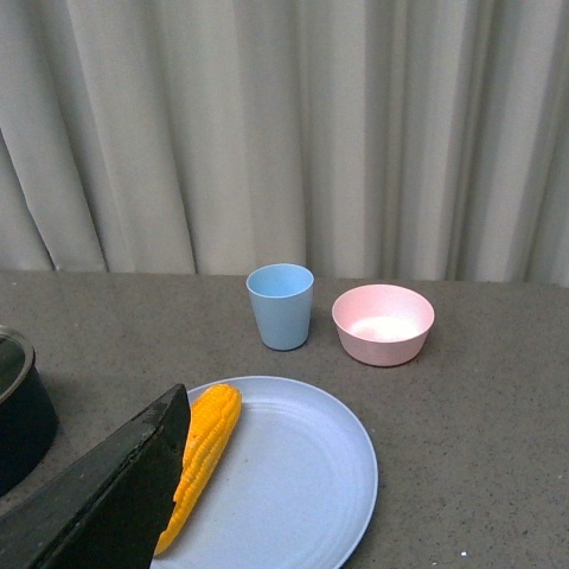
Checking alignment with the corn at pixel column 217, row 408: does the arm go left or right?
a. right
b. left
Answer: b. left
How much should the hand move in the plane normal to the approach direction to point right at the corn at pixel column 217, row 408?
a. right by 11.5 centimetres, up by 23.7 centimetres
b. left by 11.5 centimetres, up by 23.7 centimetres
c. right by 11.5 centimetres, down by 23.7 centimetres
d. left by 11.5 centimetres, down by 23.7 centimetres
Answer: d. left by 11.5 centimetres, down by 23.7 centimetres
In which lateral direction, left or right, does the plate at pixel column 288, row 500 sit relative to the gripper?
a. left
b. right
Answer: a. left
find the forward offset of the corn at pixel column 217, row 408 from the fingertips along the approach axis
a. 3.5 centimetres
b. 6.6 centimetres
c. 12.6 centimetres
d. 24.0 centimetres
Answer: d. 24.0 centimetres
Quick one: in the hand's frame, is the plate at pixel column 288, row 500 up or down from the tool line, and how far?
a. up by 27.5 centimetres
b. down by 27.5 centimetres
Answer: b. down by 27.5 centimetres
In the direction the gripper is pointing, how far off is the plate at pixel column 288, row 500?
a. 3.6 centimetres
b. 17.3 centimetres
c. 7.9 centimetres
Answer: b. 17.3 centimetres
